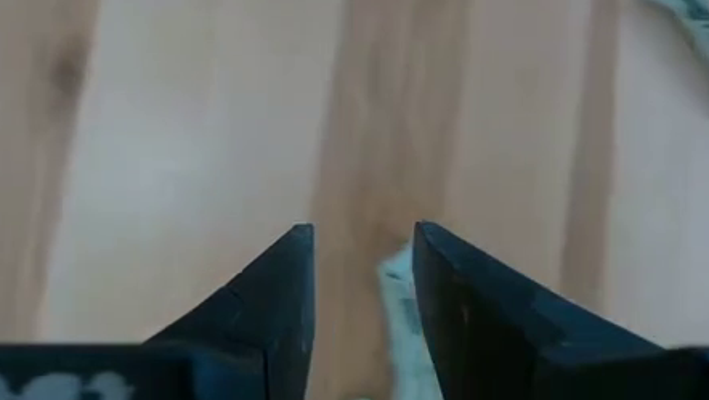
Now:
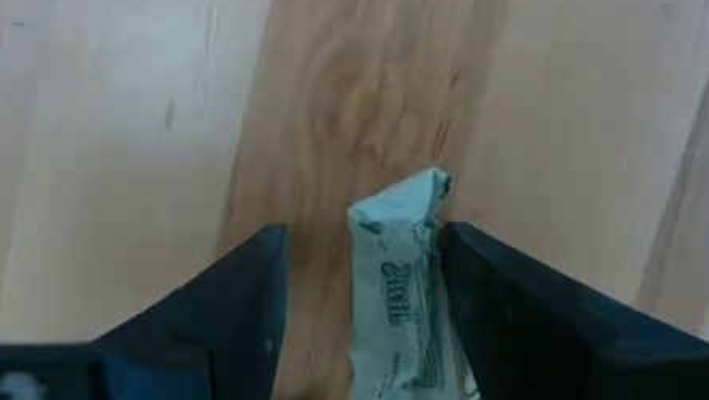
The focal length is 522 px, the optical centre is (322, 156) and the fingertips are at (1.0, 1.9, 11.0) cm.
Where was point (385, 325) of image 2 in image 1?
[410, 335]
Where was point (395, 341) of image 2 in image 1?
[417, 344]
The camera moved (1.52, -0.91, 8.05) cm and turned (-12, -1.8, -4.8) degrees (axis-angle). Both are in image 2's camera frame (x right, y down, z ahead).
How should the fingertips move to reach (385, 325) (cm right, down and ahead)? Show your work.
In image 1: (410, 335)
Lens distortion: small
Without the rotation = (410, 335) rotated by (12, 1.8, 4.8) degrees = (412, 227)
Parallax in y = 227 - 325 = -98 px
Pixels from centre = 227 - 156 = 71 px
Depth = (focal length × move down - pixels from centre × move ahead) / parallax = (522 × (-0.91) - 71 × 8.05) / (-98) = (-475.02 - 571.55) / (-98) = -1046.57 / (-98) = 10.7 cm
Right of the camera = (x - centre x) × depth / focal length = (385 - 322) × 10.7 / 522 = 1.3 cm
Down from the camera = (y - centre y) × depth / focal length = (325 - 156) × 10.7 / 522 = 3.5 cm
Offset = (right, down, depth) - fingertips = (1.3, 3.5, 10.7) - (1.0, 1.9, 11.0) = (0.3, 1.6, -0.3) cm
Between the fingers? maybe
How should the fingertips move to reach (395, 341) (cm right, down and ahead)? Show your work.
In image 1: (417, 344)
Lens distortion: small
Without the rotation = (417, 344) rotated by (12, 1.8, 4.8) degrees = (418, 236)
Parallax in y = 236 - 341 = -105 px
Pixels from centre = 236 - 156 = 80 px
Depth = (focal length × move down - pixels from centre × move ahead) / parallax = (522 × (-0.91) - 80 × 8.05) / (-105) = (-475.02 - 644) / (-105) = -1119.02 / (-105) = 10.7 cm
Right of the camera = (x - centre x) × depth / focal length = (395 - 322) × 10.7 / 522 = 1.5 cm
Down from the camera = (y - centre y) × depth / focal length = (341 - 156) × 10.7 / 522 = 3.8 cm
Offset = (right, down, depth) - fingertips = (1.5, 3.8, 10.7) - (1.0, 1.9, 11.0) = (0.5, 1.9, -0.3) cm
Between the fingers? maybe
